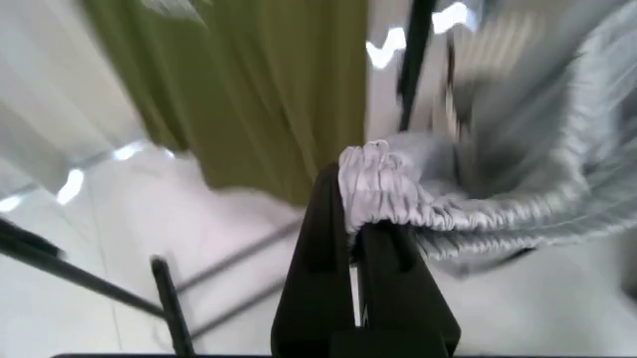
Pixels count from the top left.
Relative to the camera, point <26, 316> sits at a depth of 0.908 metres.
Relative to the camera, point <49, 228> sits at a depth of 1.083 metres.
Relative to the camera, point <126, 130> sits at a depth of 1.200 metres.
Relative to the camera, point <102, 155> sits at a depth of 1.228 metres.
